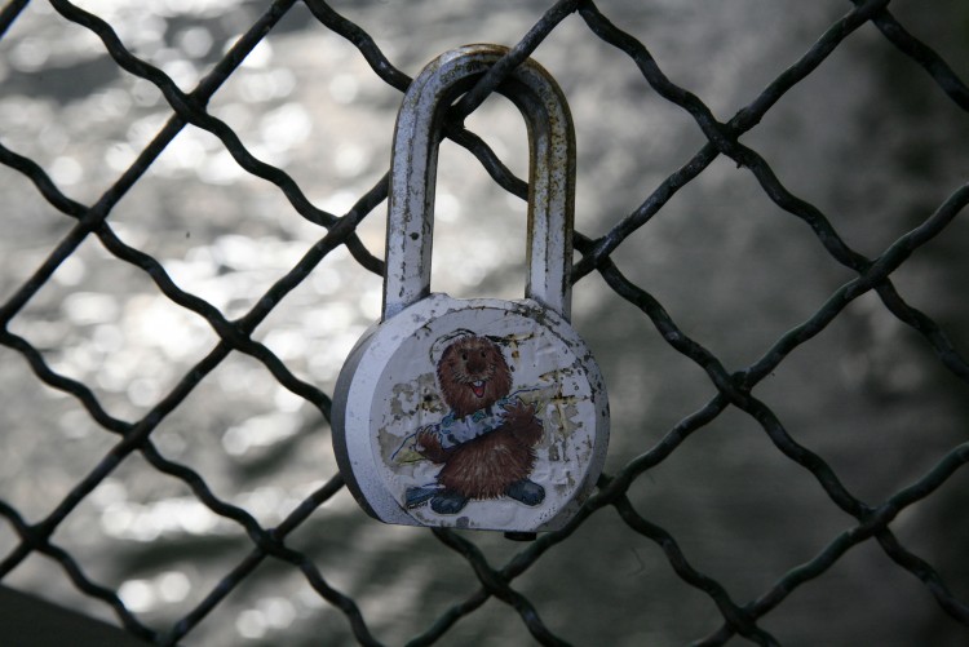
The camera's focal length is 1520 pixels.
The picture puts the padlock at a depth of 13.8 in.
The padlock at column 476, row 359 and the padlock shackle at column 424, row 174 sit about 1.8 in from each other.
From the lens, the padlock shackle is about 14.2 in away.
The spot at pixel column 354, row 470 is at a depth of 13.6 in.
The 3D distance between the spot at pixel column 495, row 465 and the spot at pixel column 354, row 470 comes to 1.3 in.
